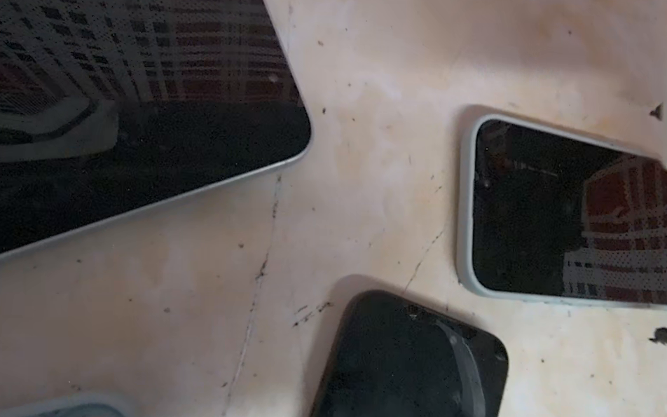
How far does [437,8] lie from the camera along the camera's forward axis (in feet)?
0.703

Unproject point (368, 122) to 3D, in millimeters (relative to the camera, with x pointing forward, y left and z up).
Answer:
(195, -16, 32)

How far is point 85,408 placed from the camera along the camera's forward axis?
0.152 m

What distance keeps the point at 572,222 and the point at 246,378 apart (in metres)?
0.152

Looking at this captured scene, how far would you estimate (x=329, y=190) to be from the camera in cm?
18.5

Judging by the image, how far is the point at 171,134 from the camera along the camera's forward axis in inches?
6.50

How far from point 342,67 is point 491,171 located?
0.242ft

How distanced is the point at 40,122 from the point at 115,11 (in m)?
0.040

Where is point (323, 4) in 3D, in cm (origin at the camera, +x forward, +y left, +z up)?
(19.9, 0.2, 7.6)

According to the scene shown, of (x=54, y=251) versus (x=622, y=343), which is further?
(x=622, y=343)

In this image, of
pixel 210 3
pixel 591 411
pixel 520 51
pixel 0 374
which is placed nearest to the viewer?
pixel 0 374

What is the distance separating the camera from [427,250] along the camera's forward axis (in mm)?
192

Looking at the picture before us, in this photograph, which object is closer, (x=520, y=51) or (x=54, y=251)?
(x=54, y=251)

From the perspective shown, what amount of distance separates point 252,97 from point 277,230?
0.044 meters

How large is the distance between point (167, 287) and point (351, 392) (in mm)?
69

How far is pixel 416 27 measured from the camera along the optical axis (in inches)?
8.25

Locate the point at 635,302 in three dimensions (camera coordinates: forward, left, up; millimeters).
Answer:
(206, -147, -42)

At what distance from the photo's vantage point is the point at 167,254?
0.546 feet

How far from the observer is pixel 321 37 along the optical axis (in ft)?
0.642

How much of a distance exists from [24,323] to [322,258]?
0.090 m

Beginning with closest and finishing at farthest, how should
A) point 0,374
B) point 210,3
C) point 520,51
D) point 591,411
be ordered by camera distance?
1. point 0,374
2. point 210,3
3. point 591,411
4. point 520,51

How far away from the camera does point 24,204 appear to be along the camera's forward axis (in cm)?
15.2

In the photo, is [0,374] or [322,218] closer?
[0,374]
